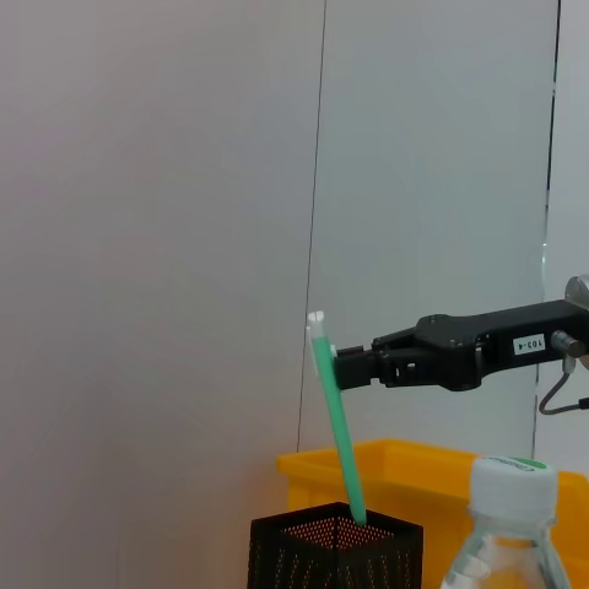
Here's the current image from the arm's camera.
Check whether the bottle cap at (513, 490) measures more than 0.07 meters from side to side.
Nope.
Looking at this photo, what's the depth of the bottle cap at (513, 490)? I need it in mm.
266 millimeters.
